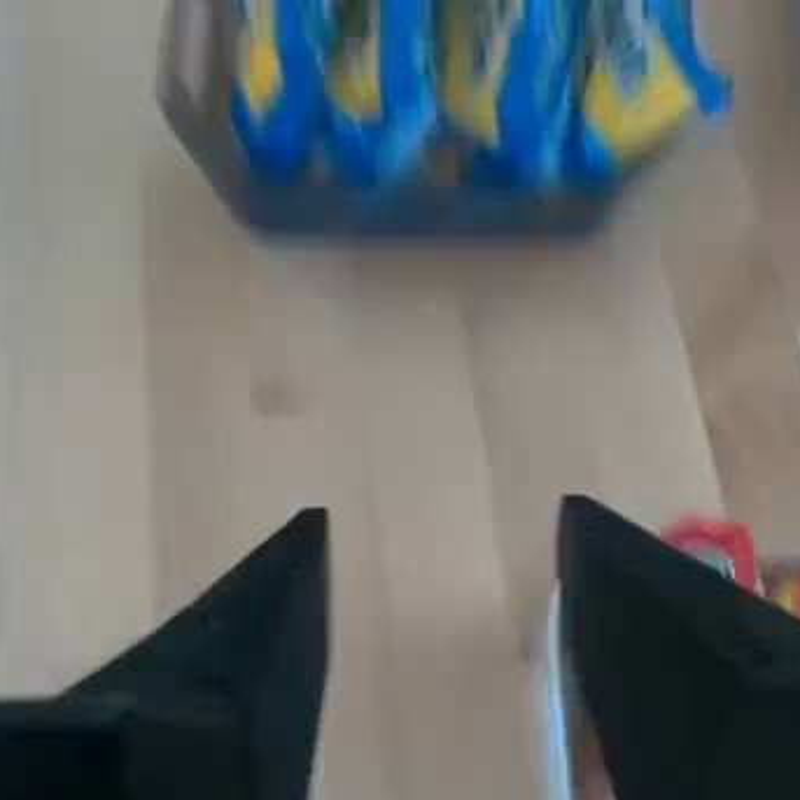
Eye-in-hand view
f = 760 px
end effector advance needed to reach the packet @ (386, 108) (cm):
17.7
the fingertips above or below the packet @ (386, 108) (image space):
below
